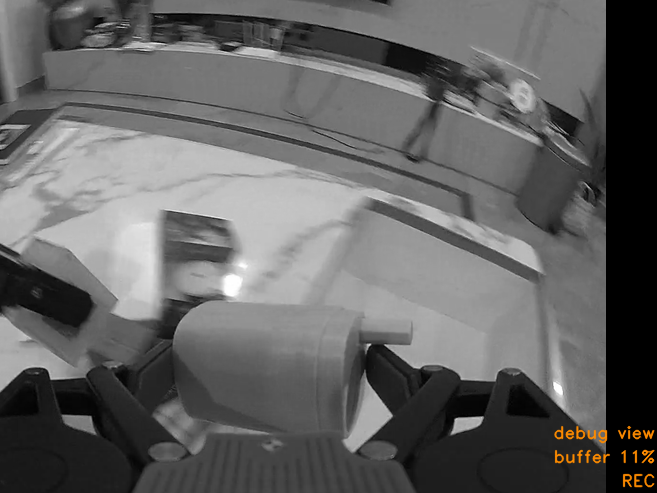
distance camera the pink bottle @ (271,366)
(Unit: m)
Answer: 0.11 m
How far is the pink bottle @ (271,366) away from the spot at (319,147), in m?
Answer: 1.57 m
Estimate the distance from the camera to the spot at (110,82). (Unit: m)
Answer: 1.89 m
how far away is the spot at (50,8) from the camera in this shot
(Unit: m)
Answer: 1.66 m
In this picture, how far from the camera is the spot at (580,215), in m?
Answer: 1.41 m
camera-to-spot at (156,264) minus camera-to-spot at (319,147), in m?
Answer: -1.23 m
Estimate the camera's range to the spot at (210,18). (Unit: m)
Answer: 1.77 m
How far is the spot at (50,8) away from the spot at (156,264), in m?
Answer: 2.68 m
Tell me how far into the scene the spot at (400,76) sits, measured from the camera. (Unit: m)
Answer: 1.72 m
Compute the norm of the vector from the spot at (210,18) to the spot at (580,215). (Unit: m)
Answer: 2.28 m
